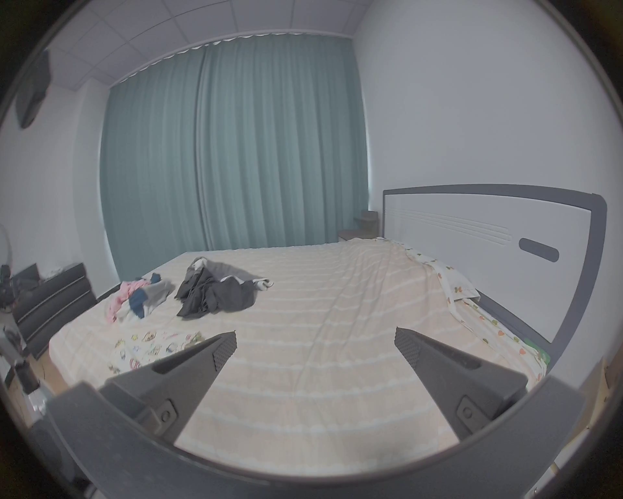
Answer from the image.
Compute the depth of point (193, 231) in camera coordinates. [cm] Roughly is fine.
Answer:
Depth: 153 cm.
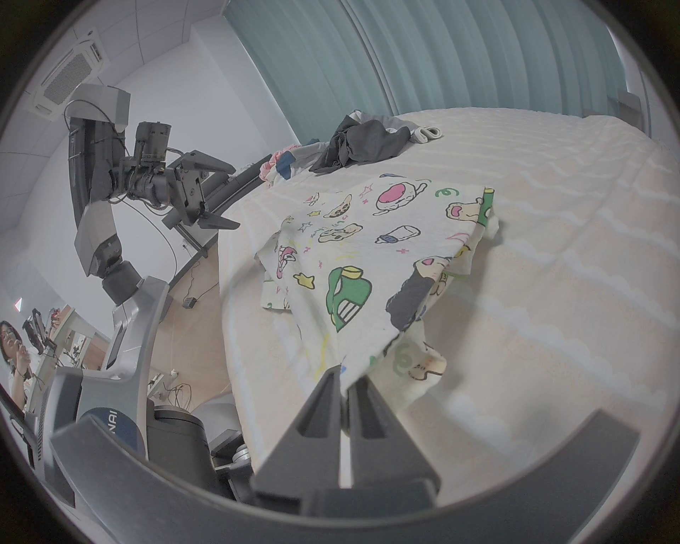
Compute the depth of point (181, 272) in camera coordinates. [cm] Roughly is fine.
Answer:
Depth: 215 cm.
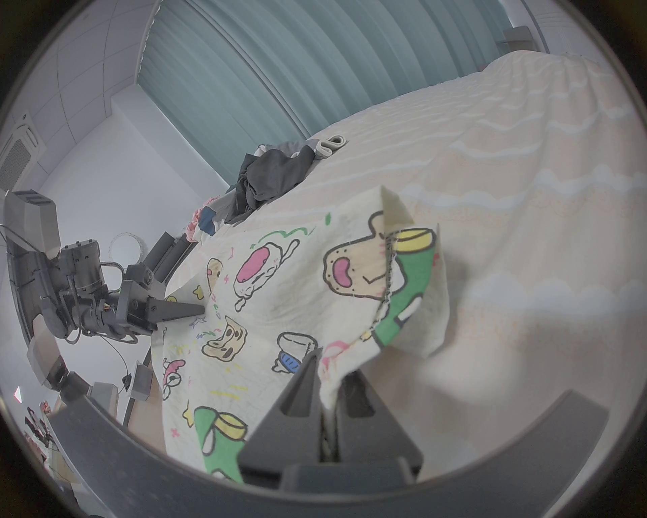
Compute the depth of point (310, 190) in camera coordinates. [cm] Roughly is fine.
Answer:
Depth: 31 cm.
